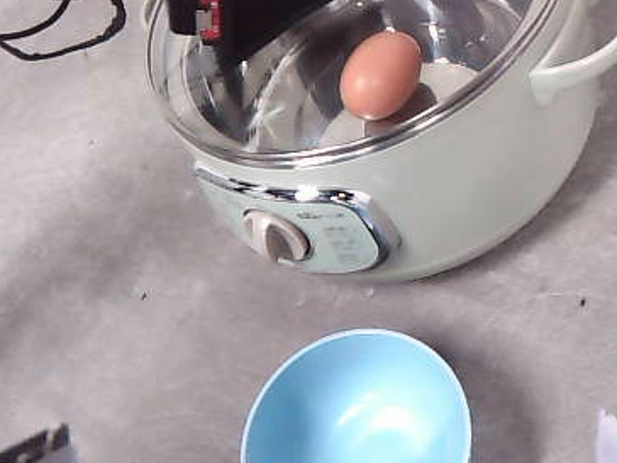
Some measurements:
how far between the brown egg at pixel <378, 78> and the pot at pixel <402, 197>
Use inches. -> 4.1 in
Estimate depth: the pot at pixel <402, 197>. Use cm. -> 37.9 cm
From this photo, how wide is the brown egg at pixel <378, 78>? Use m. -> 0.044 m
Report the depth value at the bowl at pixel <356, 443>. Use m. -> 0.423 m
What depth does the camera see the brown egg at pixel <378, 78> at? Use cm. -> 44.7 cm
